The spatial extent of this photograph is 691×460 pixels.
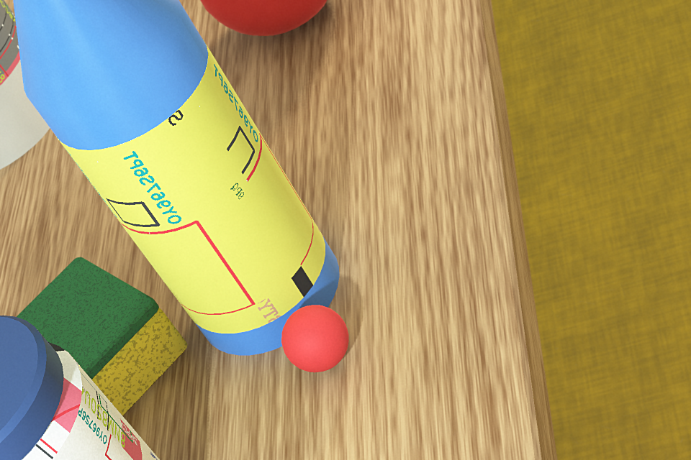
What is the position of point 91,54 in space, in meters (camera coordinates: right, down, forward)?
(-0.088, -0.060, 0.501)

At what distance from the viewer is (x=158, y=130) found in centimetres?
52.0

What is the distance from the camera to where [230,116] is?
0.54 metres

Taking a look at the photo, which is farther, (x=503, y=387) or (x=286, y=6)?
(x=286, y=6)

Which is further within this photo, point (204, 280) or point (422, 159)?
point (422, 159)

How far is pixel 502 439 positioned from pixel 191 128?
6.25 inches

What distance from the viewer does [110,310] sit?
606 mm

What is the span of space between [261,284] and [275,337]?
3.0 centimetres

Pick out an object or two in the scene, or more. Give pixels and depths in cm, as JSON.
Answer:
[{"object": "ball", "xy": [314, 338], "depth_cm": 56.2}]

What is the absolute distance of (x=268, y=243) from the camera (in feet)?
1.87

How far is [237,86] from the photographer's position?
0.74 metres

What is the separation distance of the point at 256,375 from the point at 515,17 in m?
1.42

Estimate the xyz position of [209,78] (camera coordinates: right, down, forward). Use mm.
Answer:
(-50, -55, 532)

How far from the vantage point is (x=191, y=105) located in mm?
524

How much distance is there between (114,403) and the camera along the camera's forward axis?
0.60 meters

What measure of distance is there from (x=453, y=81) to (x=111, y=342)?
0.20 m

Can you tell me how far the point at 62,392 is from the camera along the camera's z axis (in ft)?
1.58

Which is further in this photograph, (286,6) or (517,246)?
(286,6)
